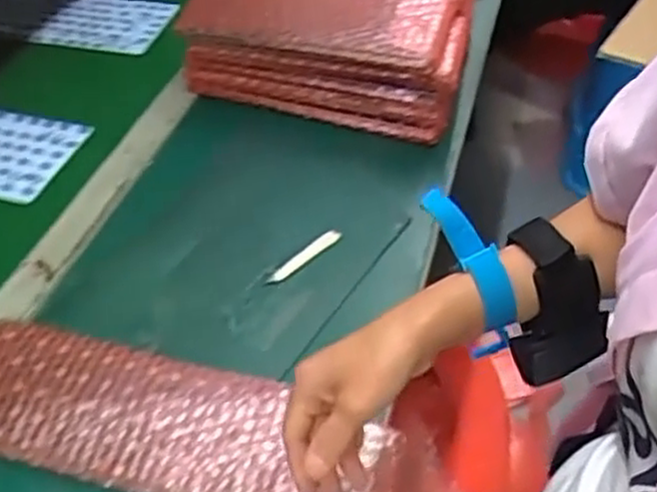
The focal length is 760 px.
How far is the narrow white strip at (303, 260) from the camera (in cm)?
66.7
